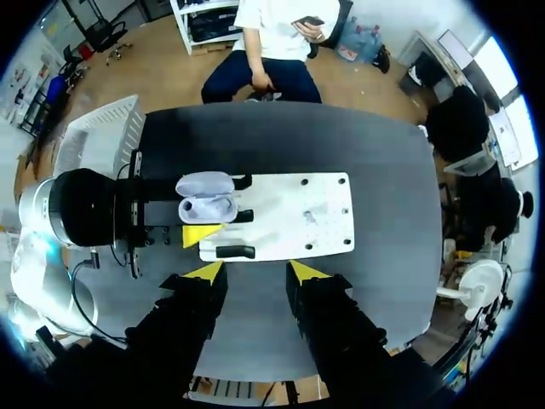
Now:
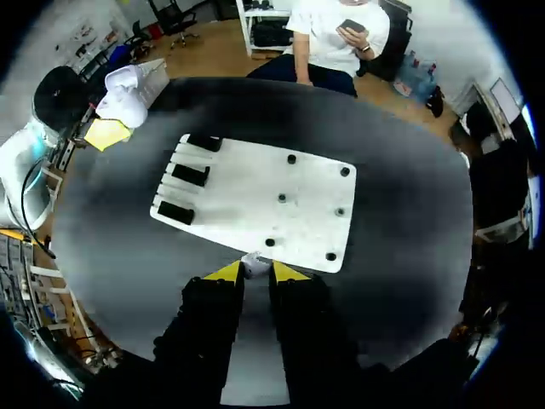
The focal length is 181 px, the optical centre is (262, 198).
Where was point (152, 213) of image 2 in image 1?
[204, 258]
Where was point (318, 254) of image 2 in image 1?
[338, 243]
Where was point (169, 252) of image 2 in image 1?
[234, 282]
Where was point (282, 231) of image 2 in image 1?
[313, 236]
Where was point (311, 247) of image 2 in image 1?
[333, 240]
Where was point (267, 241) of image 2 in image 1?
[307, 246]
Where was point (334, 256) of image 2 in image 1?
[349, 240]
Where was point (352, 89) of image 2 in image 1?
[307, 74]
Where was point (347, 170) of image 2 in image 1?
[343, 180]
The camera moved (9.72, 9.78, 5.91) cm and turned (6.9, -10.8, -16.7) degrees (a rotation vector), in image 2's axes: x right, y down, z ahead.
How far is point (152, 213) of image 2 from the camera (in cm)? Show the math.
Same point in image 1: (204, 258)
Lens distortion: too large to triangulate
Estimated depth ~ 25.5 cm
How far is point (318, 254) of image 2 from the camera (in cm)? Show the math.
Same point in image 1: (338, 243)
Lens distortion: too large to triangulate
Estimated depth ~ 21.8 cm
